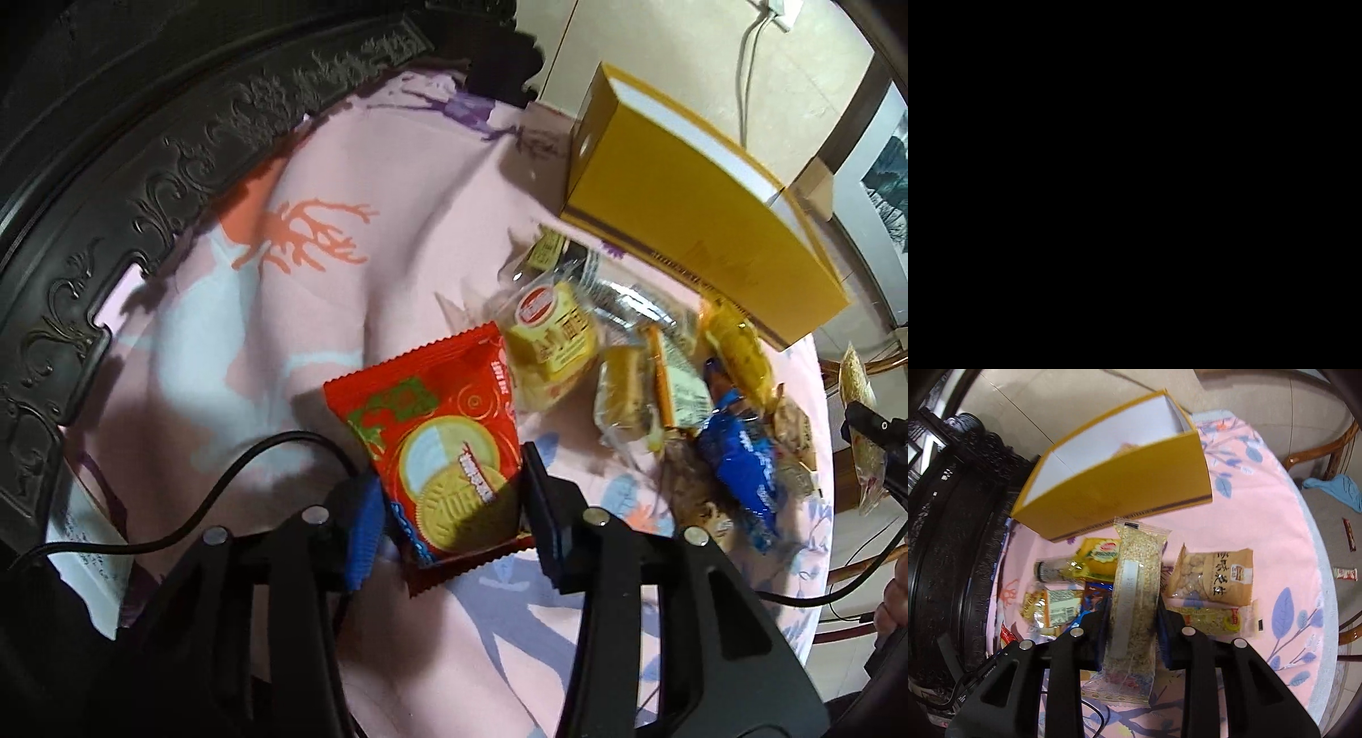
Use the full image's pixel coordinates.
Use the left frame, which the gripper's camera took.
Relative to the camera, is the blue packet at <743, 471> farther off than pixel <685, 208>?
No
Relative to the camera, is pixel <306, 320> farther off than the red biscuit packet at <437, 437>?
Yes
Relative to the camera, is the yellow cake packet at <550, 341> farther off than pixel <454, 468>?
Yes
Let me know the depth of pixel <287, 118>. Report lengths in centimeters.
17.9 cm
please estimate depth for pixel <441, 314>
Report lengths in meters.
0.197 m
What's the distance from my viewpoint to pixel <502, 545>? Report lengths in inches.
3.9 in
